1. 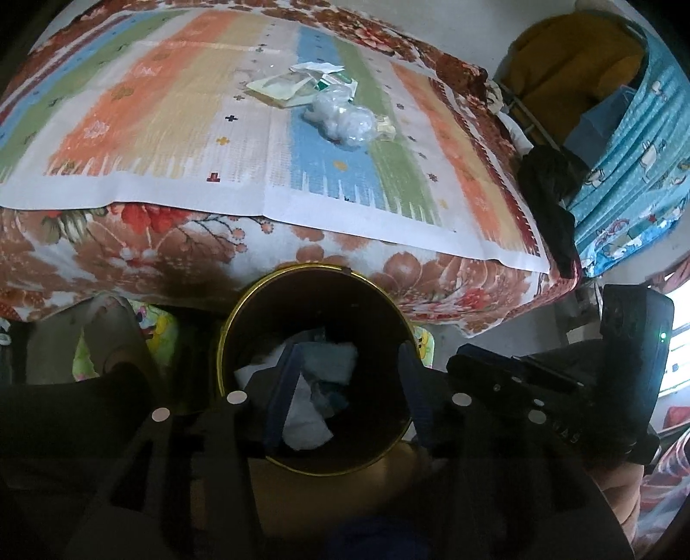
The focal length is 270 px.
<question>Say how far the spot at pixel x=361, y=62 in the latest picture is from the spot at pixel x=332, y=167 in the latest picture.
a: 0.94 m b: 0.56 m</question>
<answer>b</answer>
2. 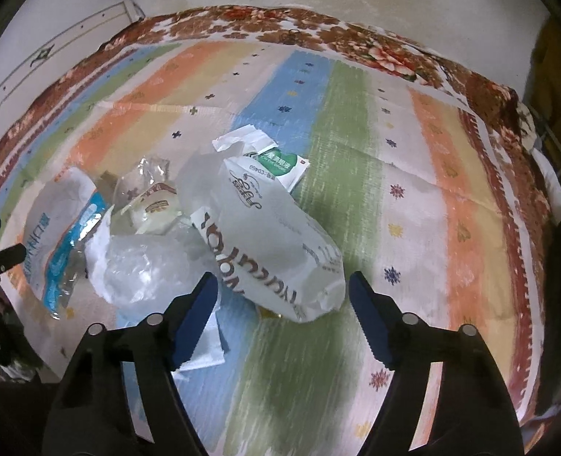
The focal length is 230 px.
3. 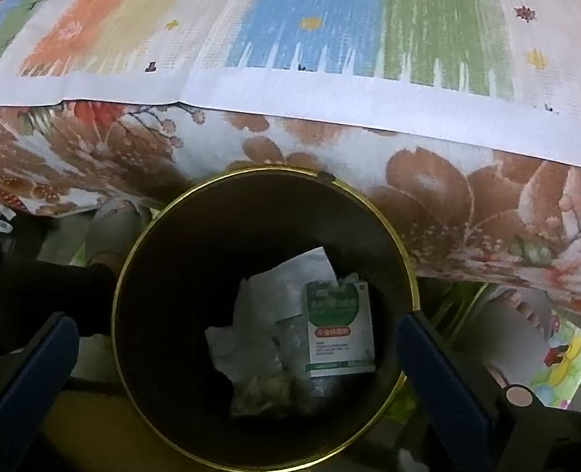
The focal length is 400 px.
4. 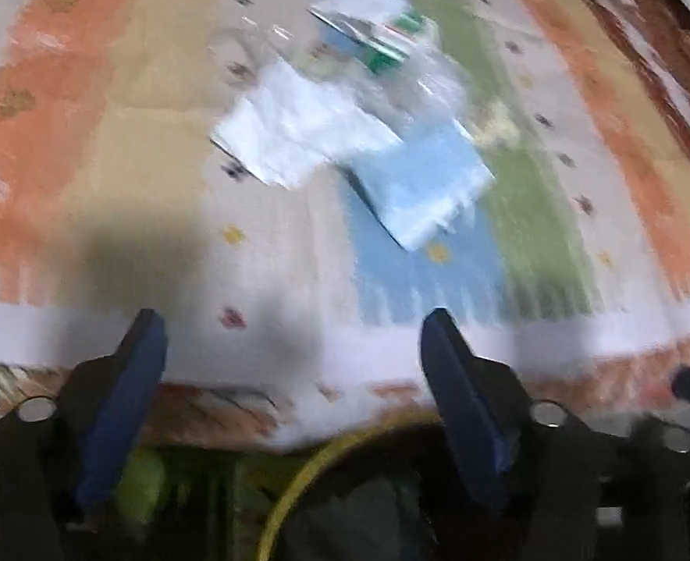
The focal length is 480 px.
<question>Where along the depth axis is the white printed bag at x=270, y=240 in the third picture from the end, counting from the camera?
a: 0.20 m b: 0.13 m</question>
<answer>b</answer>
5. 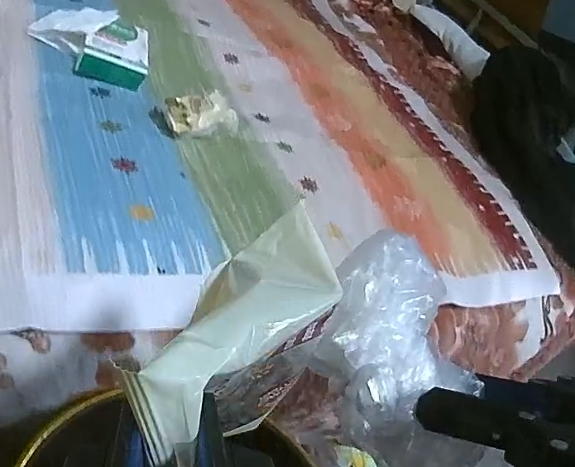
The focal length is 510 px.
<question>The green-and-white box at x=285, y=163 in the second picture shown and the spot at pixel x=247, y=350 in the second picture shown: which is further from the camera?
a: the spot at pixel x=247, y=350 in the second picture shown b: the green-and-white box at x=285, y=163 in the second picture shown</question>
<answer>b</answer>
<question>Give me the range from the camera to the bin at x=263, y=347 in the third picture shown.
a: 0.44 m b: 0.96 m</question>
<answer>a</answer>
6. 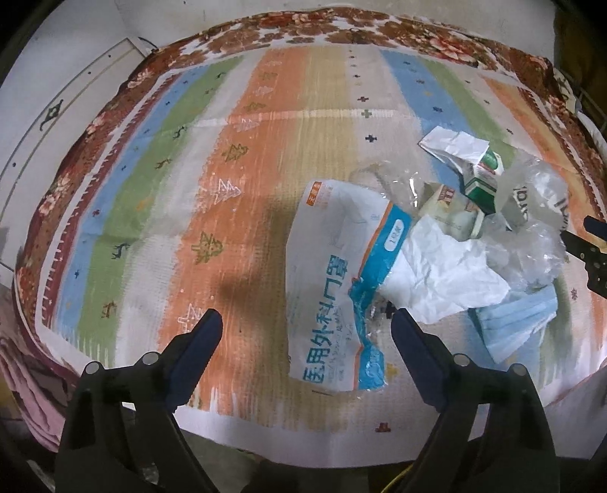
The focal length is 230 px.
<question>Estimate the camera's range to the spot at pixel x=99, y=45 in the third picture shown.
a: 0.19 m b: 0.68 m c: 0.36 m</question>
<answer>c</answer>
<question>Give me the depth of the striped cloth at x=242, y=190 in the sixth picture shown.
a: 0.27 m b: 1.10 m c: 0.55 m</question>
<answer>a</answer>
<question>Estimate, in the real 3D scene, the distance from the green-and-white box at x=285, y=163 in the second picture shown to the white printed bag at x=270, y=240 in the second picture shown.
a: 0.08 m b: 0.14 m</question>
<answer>b</answer>
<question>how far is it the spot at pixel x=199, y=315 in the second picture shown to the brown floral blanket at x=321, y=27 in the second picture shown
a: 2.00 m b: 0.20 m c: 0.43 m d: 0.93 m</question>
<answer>d</answer>
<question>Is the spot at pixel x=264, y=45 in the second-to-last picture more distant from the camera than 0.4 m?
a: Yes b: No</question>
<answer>a</answer>
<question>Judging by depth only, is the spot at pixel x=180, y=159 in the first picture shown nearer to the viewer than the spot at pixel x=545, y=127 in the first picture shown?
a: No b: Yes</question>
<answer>b</answer>
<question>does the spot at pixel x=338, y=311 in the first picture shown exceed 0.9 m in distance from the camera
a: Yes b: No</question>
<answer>b</answer>
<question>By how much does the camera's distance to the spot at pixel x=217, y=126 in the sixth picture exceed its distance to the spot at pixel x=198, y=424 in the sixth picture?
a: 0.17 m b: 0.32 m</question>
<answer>a</answer>
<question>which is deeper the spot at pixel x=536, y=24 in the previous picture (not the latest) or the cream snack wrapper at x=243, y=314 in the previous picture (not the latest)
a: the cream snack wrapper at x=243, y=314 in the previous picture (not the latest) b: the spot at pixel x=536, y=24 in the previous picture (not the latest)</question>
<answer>b</answer>
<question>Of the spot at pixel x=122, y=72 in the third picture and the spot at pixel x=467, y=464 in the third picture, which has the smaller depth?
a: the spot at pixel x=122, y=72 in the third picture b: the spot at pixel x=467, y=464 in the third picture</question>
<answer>b</answer>
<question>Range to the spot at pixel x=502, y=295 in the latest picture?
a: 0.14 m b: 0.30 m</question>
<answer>a</answer>
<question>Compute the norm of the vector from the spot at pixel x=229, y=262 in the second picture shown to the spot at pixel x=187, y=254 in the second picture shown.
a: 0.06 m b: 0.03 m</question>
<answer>b</answer>
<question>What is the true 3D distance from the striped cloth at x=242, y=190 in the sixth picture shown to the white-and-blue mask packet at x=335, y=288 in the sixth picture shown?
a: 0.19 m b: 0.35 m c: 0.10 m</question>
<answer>a</answer>
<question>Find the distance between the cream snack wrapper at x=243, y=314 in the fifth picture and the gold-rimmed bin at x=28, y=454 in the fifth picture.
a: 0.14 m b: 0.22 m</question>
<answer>b</answer>
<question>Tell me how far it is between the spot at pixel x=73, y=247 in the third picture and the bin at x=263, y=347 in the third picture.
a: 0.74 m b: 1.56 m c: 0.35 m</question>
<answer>a</answer>
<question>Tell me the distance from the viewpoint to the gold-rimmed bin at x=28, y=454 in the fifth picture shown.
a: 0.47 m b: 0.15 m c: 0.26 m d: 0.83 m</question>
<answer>c</answer>
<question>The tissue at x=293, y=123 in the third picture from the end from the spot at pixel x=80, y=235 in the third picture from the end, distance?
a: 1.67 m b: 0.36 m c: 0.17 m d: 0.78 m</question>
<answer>c</answer>
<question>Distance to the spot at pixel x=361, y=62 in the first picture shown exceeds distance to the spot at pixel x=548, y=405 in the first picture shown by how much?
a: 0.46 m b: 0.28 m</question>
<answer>a</answer>
